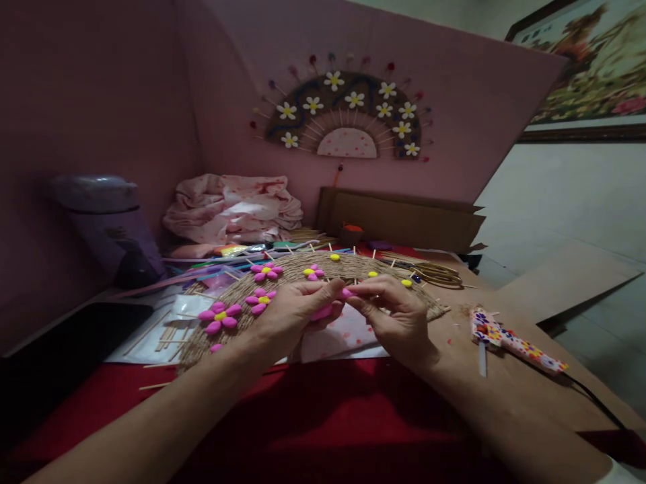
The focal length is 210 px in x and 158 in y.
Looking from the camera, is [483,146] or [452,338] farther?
[483,146]

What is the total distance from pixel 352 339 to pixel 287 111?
0.584m

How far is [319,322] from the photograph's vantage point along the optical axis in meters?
0.232

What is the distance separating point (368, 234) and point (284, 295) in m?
0.461

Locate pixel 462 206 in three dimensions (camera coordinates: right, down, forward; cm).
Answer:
(42.2, -14.3, 61.1)

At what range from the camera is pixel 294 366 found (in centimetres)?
25.5

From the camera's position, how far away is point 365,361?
273 millimetres

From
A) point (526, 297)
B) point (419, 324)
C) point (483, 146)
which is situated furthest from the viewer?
point (526, 297)

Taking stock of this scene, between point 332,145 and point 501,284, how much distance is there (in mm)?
1597

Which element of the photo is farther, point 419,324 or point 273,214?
point 273,214

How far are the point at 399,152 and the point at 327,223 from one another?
310 millimetres

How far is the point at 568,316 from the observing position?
1.010 meters

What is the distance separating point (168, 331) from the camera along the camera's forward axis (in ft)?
0.954

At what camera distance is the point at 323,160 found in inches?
21.05

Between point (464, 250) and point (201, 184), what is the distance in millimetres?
769

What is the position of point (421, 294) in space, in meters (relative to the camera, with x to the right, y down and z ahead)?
(0.182, 0.128, 0.375)

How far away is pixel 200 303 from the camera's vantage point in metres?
0.332

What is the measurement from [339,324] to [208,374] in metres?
0.165

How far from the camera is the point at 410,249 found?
24.27 inches

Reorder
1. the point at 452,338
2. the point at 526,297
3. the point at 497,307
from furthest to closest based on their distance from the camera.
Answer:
the point at 497,307 > the point at 526,297 > the point at 452,338

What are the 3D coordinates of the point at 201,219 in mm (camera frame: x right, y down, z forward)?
(-260, -65, 474)

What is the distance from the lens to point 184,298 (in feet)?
1.089

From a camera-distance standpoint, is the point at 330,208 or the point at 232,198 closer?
the point at 232,198
